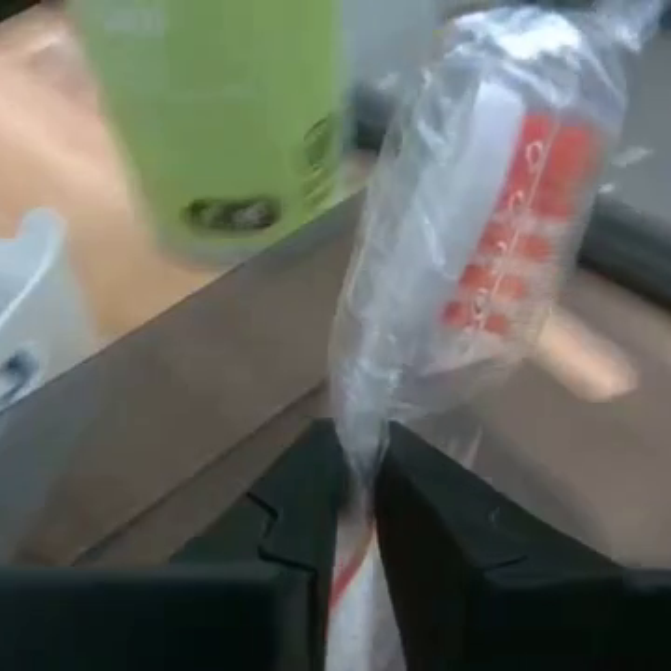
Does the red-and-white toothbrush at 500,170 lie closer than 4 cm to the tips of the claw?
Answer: no
